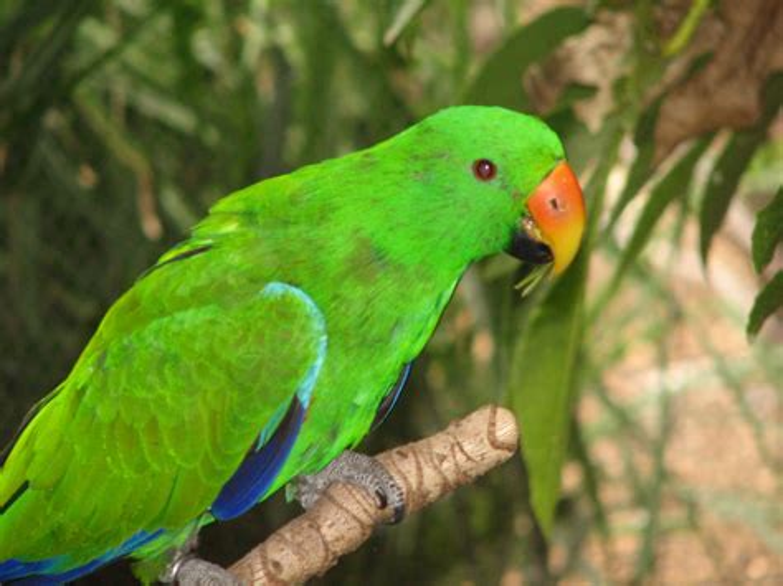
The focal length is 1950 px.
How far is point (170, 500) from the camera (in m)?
0.588
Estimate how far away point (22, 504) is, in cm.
57.5
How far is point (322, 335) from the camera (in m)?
0.587
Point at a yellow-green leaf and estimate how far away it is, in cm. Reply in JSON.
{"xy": [547, 383], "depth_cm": 73.1}
